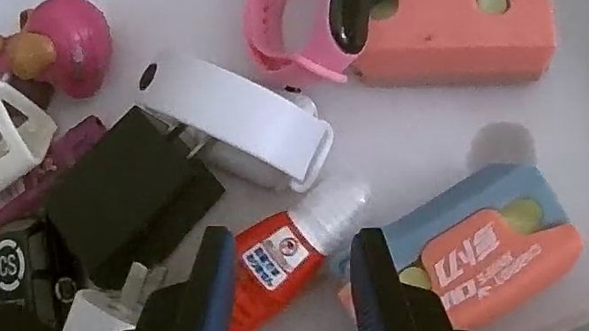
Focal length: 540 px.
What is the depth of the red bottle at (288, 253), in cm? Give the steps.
Real size ≈ 2.4 cm
Endpoints: (258, 222), (311, 276)
Size in pixels = √((311 − 258)² + (276 − 222)²) = 76 px
Depth = focal length × real size ÷ size in pixels = 540 × 2.4 ÷ 76 = 17.1 cm
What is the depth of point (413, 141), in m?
0.180
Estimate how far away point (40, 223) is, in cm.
18.5
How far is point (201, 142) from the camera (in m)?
0.181
